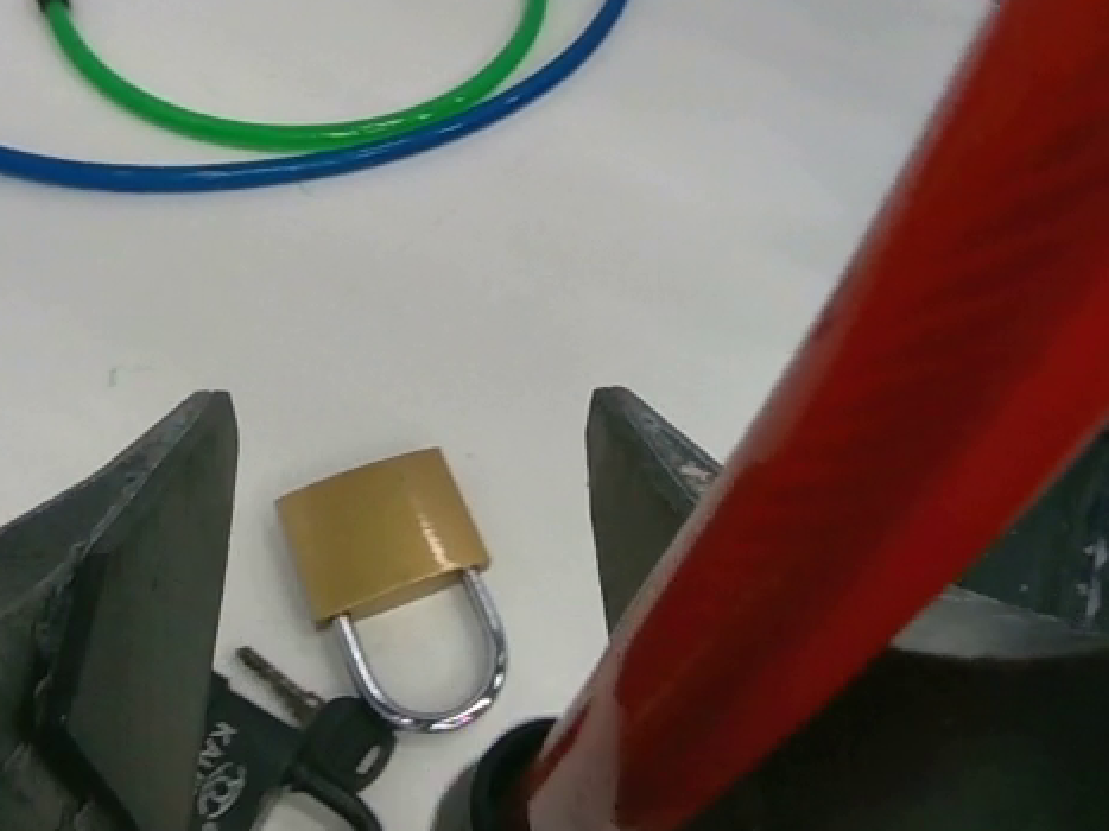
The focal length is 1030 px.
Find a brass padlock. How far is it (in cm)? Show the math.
Pixel: (378, 525)
Opposite edges: (361, 469), (448, 730)
Size in pixels = sqrt((448 - 361)^2 + (730 - 469)^2) = 275 px
Actual size ≈ 9.6 cm
Distance from the camera = focal length * actual size / size in pixels = 1030 * 9.6 / 275 = 36.0 cm
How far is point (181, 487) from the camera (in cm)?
11.1
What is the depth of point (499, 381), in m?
0.435
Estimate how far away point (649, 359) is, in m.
0.446
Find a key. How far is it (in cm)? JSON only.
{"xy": [345, 734], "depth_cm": 33.5}
